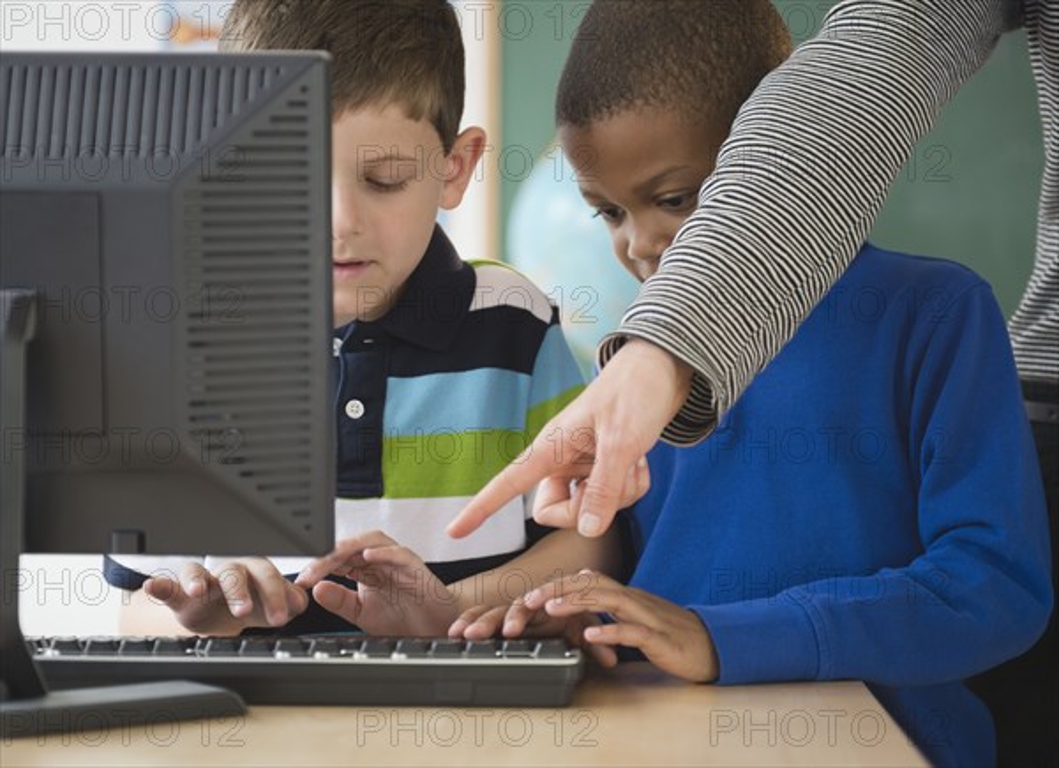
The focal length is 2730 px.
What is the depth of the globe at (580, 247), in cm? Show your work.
Edge pixels: (555, 144), (588, 379)
True size ≈ 28.6 cm
Size in the image = √((588 − 555)² + (379 − 144)²) = 237 px
Depth = focal length × true size ÷ size in the image = 2730 × 28.6 ÷ 237 = 329.4 cm
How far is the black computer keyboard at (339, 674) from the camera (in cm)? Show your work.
Edge pixels: (38, 664), (582, 674)
True size ≈ 30.7 cm
Size in the image = √((582 − 38)² + (674 − 664)²) = 544 px
Depth = focal length × true size ÷ size in the image = 2730 × 30.7 ÷ 544 = 154.1 cm
